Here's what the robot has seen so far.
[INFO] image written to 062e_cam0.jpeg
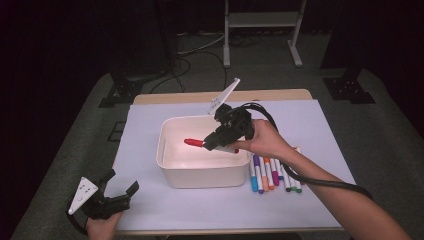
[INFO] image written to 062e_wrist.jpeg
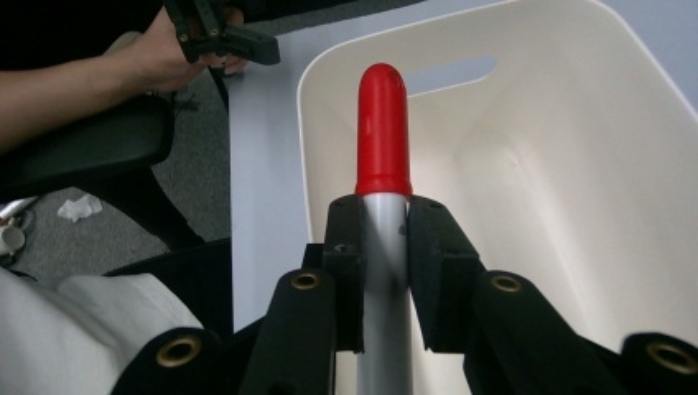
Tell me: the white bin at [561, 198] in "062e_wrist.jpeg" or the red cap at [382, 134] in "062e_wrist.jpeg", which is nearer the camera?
the red cap
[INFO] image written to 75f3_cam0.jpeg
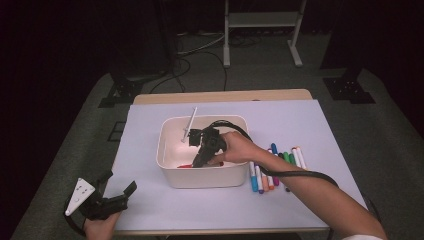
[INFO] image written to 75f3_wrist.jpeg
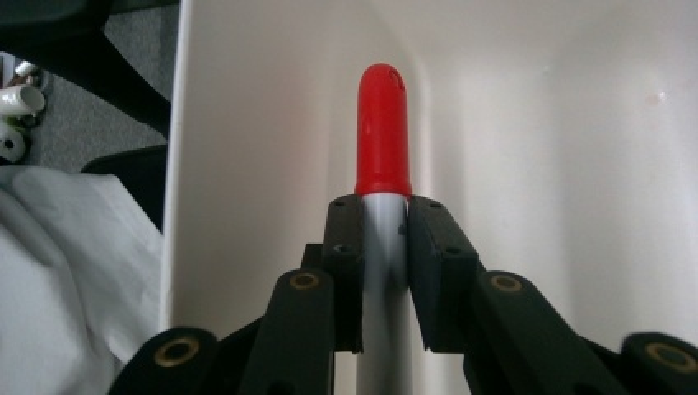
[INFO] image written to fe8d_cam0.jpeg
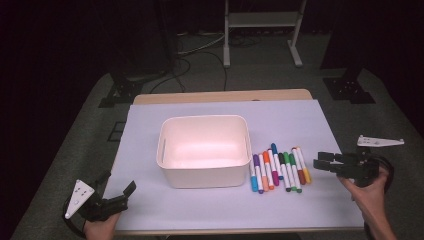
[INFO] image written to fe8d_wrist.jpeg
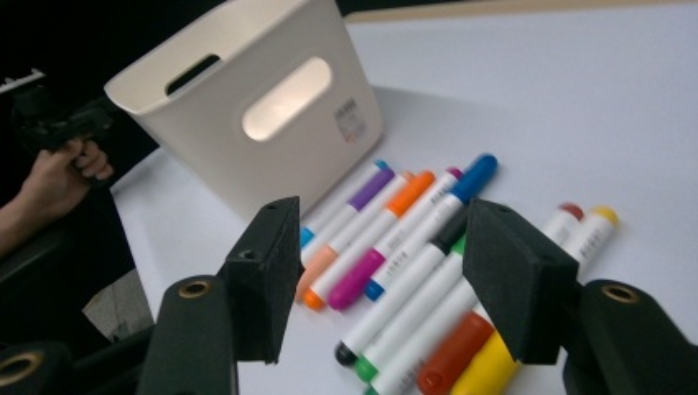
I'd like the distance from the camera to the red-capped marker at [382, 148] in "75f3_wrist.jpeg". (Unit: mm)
113 millimeters
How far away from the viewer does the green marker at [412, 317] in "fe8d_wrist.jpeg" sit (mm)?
204 millimeters
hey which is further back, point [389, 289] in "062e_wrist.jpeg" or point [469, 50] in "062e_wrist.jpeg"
point [469, 50] in "062e_wrist.jpeg"
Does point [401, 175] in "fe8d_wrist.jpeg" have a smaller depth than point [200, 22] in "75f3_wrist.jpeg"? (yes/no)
no
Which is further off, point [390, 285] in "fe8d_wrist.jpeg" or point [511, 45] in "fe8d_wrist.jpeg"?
point [511, 45] in "fe8d_wrist.jpeg"
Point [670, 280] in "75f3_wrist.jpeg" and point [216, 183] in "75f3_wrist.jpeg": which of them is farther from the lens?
point [670, 280] in "75f3_wrist.jpeg"
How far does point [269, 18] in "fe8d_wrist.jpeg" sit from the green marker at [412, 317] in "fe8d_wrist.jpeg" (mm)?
354 millimeters
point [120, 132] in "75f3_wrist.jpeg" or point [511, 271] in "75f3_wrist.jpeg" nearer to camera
point [511, 271] in "75f3_wrist.jpeg"
